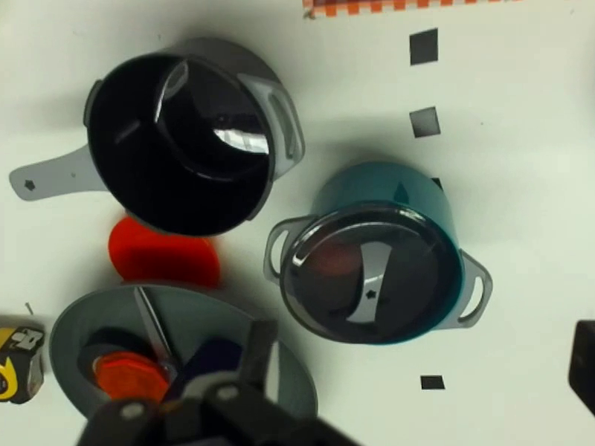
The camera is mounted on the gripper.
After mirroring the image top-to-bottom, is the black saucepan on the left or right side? left
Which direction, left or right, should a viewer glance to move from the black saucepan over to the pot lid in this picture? right
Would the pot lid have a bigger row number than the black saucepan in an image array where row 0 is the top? yes
